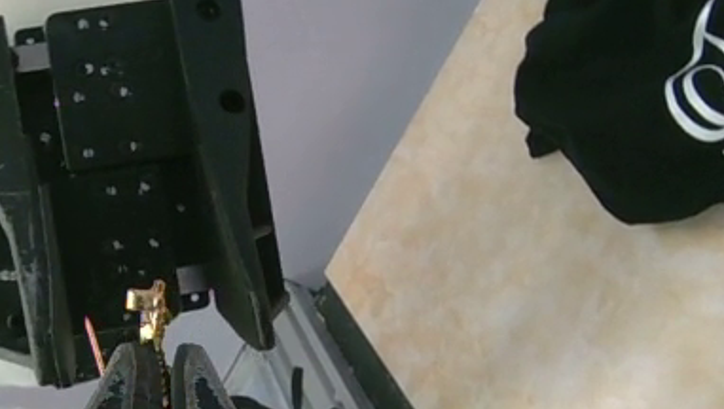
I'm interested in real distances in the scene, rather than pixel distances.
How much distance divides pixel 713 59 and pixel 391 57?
0.41 m

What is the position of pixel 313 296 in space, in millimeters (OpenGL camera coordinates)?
(-51, -92, -827)

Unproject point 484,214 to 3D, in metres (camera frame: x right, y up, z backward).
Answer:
(0.083, -0.008, -0.614)

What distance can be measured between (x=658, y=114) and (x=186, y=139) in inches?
10.33

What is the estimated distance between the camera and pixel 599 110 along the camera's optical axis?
1.469 ft

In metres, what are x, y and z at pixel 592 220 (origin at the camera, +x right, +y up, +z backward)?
(0.132, -0.010, -0.524)

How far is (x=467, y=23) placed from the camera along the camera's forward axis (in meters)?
0.81

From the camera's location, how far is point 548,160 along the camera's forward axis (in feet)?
1.91

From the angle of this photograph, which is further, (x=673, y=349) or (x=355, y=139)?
(x=355, y=139)

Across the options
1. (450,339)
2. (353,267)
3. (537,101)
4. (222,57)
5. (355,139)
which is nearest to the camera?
(222,57)

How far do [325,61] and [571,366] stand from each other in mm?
396

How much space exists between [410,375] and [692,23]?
11.83 inches

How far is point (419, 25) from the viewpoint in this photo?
0.80m

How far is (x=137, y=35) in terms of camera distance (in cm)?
25.0

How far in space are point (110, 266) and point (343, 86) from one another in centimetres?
56.6

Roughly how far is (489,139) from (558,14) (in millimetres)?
165

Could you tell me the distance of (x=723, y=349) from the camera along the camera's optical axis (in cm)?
42.0

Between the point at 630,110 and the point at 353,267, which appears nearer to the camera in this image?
the point at 630,110

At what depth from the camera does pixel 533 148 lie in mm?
587

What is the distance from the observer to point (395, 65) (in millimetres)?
803

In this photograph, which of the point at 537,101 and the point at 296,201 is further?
the point at 296,201

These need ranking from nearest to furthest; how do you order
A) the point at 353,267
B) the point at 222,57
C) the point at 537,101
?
1. the point at 222,57
2. the point at 537,101
3. the point at 353,267

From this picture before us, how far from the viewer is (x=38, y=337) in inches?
6.70
